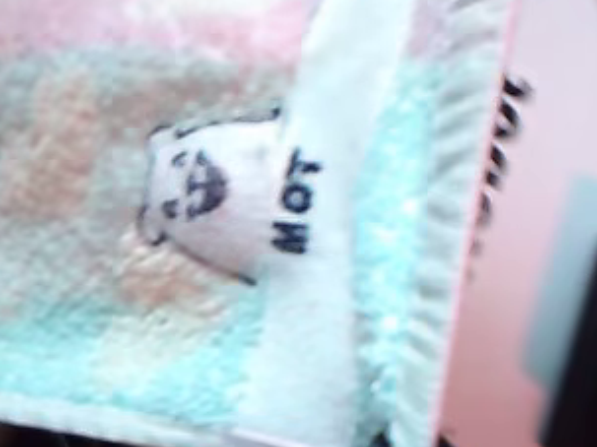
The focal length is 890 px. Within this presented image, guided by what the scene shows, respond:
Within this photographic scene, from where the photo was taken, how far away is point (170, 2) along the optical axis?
24.2cm

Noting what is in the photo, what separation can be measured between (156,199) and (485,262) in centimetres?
12.7

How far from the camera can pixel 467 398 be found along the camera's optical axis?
11.32 inches

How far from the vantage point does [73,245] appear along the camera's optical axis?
8.65 inches

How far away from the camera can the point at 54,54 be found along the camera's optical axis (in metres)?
0.236

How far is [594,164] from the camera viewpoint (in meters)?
0.323

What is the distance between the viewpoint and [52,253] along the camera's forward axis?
0.220m

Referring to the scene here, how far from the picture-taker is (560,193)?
0.314m

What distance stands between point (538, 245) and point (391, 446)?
200 mm

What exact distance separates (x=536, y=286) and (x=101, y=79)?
0.161m

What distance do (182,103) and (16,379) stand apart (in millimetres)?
77

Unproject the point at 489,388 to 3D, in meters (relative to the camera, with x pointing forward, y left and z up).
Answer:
(0.291, -0.064, -0.055)

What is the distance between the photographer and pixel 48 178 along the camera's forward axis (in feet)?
0.742

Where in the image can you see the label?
(219, 197)

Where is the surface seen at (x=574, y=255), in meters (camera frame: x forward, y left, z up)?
(0.312, -0.099, -0.011)
